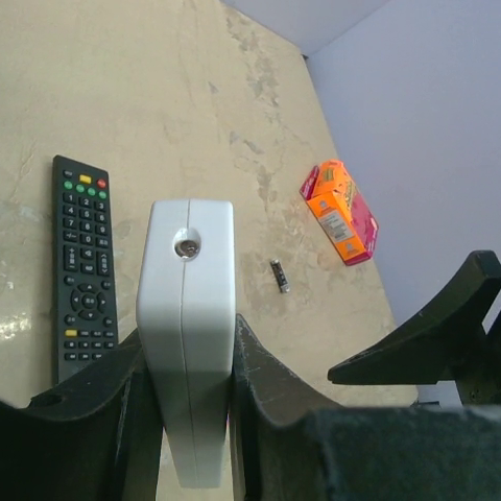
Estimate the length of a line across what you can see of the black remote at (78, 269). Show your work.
Actual size ≈ 4.4 cm
Endpoints: (54, 269), (113, 269)
Size in the image = 113 − 54 = 59 px
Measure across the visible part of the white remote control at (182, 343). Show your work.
Actual size ≈ 1.8 cm
Endpoints: (143, 343), (232, 343)
Size in the image = 232 − 143 = 89 px
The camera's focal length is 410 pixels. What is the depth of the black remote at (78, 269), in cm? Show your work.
Depth = focal length × actual size / size in the image = 410 × 4.4 / 59 = 30.6 cm
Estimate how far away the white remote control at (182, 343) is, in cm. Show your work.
Depth = focal length × actual size / size in the image = 410 × 1.8 / 89 = 8.3 cm
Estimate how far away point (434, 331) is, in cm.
22.2
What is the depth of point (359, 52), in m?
0.794
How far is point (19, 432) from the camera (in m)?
0.040
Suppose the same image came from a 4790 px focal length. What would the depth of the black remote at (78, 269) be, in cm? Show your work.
Depth = focal length × actual size / size in the image = 4790 × 4.4 / 59 = 357.2 cm
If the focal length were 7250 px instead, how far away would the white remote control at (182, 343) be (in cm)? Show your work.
Depth = focal length × actual size / size in the image = 7250 × 1.8 / 89 = 146.6 cm
